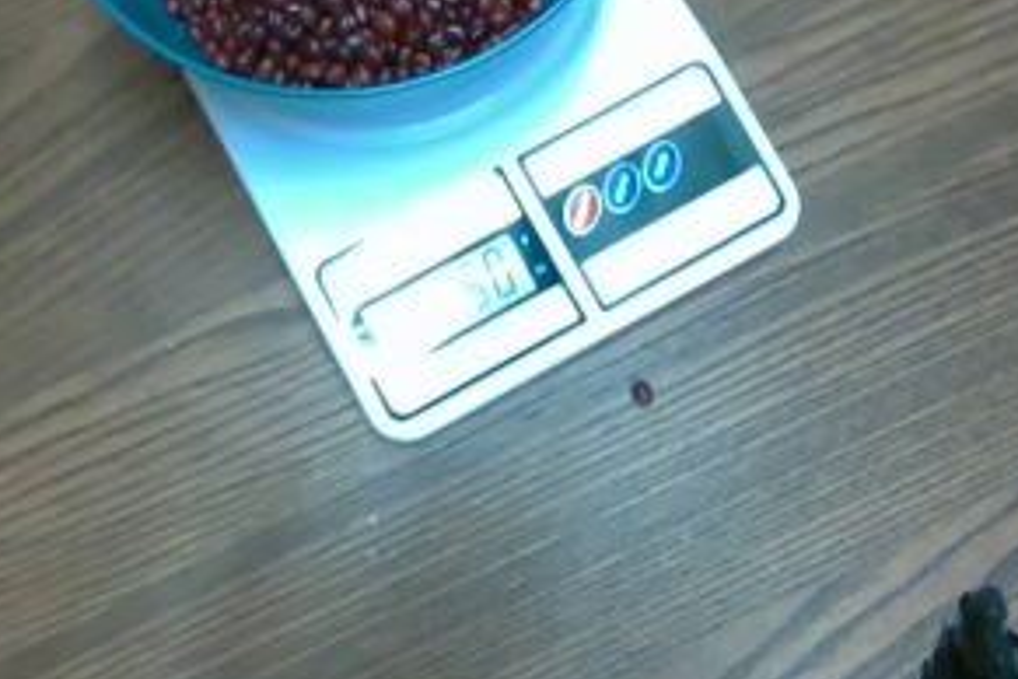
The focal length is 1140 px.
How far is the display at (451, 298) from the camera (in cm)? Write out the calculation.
True span ~ 5.4 cm
Edges: (372, 342), (523, 260)
Apparent span = sqrt((523 - 372)**2 + (342 - 260)**2) = 172 px
Depth = focal length * true span / apparent span = 1140 * 5.4 / 172 = 35.8 cm
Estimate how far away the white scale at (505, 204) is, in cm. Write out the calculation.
True span ~ 15.2 cm
Edges: (292, 268), (713, 46)
Apparent span = sqrt((713 - 292)**2 + (268 - 46)**2) = 476 px
Depth = focal length * true span / apparent span = 1140 * 15.2 / 476 = 36.4 cm
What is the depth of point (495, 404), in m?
0.37
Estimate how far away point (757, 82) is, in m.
0.38
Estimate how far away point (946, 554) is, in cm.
34.9
